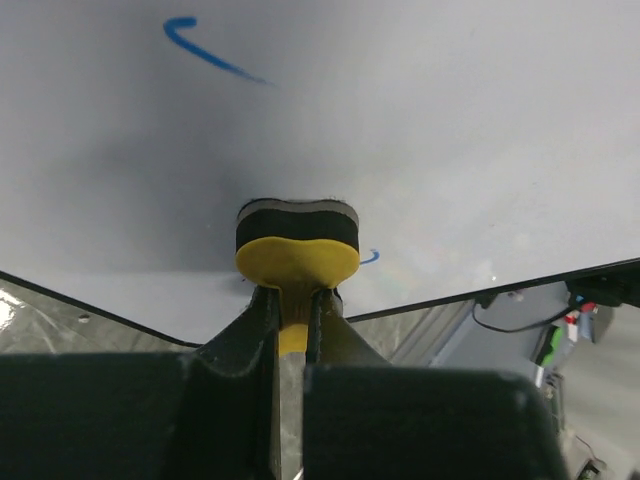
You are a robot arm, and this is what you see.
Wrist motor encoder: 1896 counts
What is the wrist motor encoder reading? 1896 counts
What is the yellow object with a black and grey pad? It is a whiteboard eraser.
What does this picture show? A robot gripper holds a yellow-handled eraser against a whiteboard that has a few blue marker strokes on it.
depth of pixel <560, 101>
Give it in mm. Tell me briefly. The depth is 97mm.
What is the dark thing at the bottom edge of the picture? It is the robot's gripper.
